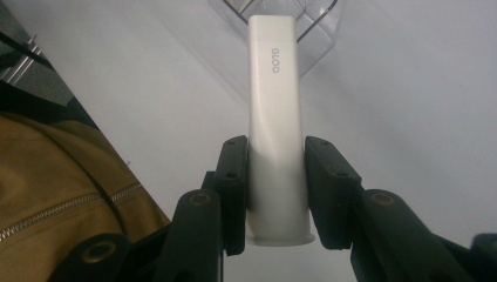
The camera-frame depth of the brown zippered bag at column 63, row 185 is 259 mm.
